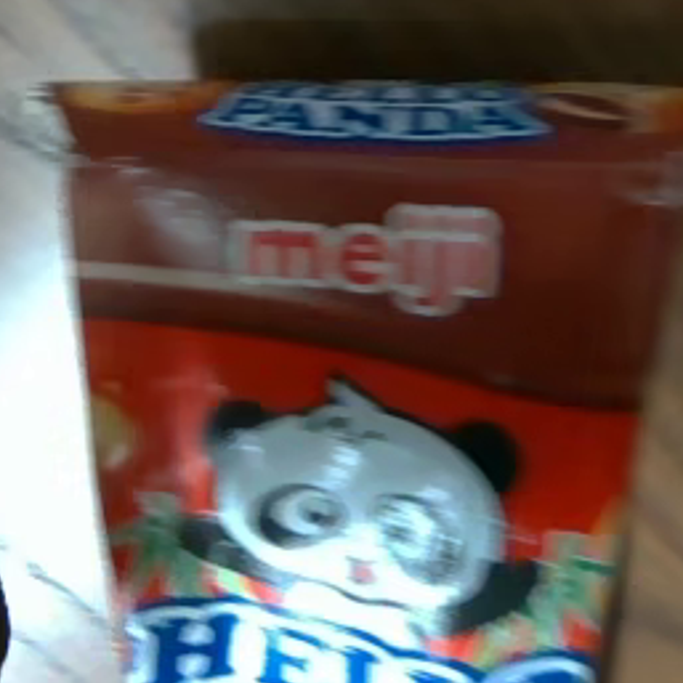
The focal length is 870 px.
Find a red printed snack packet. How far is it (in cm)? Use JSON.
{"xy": [373, 251], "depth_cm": 7.9}
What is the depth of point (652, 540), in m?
0.153
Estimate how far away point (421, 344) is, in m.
0.081
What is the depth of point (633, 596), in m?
0.157
